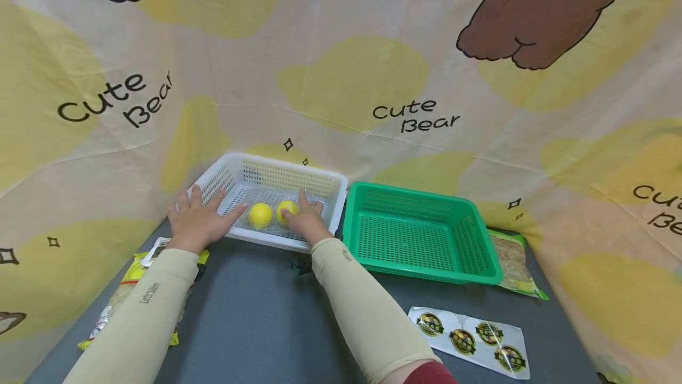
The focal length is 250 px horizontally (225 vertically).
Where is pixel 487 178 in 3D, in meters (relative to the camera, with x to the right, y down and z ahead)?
(0.371, -0.037, 0.655)

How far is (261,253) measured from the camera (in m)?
0.632

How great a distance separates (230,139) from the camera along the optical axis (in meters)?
0.657

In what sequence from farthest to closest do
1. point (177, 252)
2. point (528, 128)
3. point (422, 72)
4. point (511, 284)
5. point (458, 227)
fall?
point (458, 227), point (511, 284), point (528, 128), point (422, 72), point (177, 252)

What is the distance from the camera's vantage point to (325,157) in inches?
26.48

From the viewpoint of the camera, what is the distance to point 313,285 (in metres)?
0.562

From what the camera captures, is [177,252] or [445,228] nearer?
[177,252]

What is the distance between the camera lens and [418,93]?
0.512 m

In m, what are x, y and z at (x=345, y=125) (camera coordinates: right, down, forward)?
(0.002, -0.170, 0.586)

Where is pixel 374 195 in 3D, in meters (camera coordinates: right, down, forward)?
(0.083, 0.011, 0.701)

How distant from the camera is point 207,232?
46.9 centimetres

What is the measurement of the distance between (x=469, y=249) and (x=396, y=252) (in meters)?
0.188

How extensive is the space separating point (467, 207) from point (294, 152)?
50.6 centimetres

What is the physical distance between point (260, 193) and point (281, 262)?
245 mm

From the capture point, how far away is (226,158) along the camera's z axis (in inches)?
26.85

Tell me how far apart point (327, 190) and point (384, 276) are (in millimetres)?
301

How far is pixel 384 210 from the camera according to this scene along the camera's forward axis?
738 mm

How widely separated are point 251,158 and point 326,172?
8.41 inches

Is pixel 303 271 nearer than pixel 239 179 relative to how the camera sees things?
Yes

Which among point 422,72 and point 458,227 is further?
point 458,227

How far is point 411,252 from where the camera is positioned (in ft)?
2.208

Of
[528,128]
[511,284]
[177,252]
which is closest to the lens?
[177,252]

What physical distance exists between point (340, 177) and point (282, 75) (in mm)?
308
